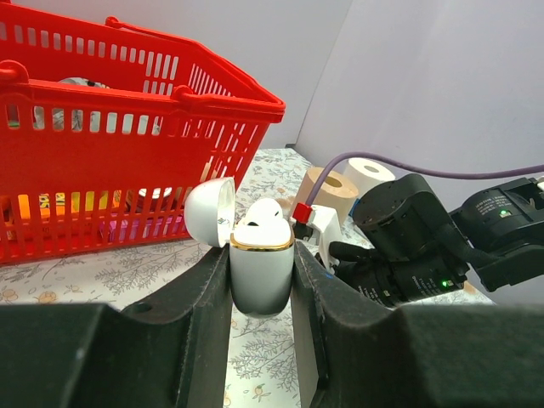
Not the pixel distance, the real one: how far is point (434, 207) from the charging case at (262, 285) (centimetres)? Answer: around 22.2 cm
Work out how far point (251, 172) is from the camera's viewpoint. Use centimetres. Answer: around 79.0 cm
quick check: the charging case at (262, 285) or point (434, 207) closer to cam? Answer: the charging case at (262, 285)
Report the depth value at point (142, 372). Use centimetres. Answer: around 4.7 cm
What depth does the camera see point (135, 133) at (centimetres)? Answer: around 35.3 cm
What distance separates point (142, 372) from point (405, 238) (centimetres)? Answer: around 27.7 cm
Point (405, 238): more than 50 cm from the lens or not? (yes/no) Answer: no
